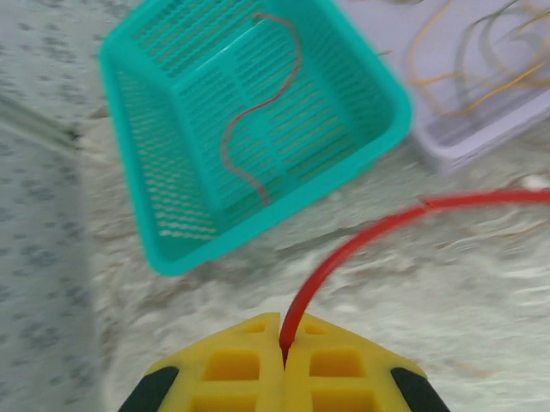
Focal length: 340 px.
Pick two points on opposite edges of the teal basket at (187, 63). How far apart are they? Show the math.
True size ~ 25.8 cm
Edge pixels: (123, 165), (352, 28)
Size in pixels = sqrt((352 - 123)**2 + (165 - 28)**2) = 267 px
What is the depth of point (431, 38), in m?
0.365
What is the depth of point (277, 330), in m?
0.079
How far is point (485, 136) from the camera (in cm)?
24.2
